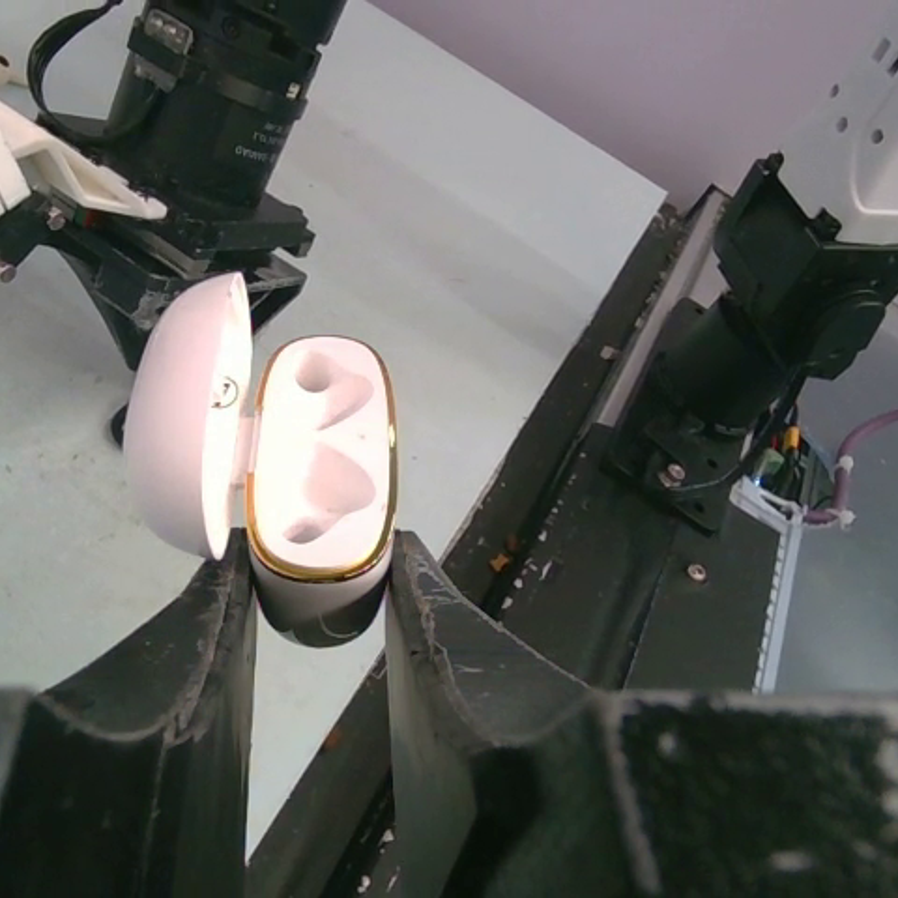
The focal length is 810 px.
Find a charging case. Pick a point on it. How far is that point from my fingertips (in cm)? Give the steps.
Where the fingertips would meet: pixel (328, 546), depth ≈ 14.9 cm
Charging case: pixel (305, 448), depth ≈ 12.7 cm
Forward = object depth − fingertip depth = 12.7 − 14.9 = -2.2 cm
Right of the fingertips ≈ -0.3 cm
Down from the fingertips ≈ -1.8 cm
Straight-line distance = √(forward² + right² + down²) = √((-2.2)² + (-0.3)² + (-1.8)²) = 2.9 cm
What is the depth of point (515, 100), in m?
0.682
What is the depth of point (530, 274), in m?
0.525
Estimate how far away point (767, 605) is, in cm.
40.4
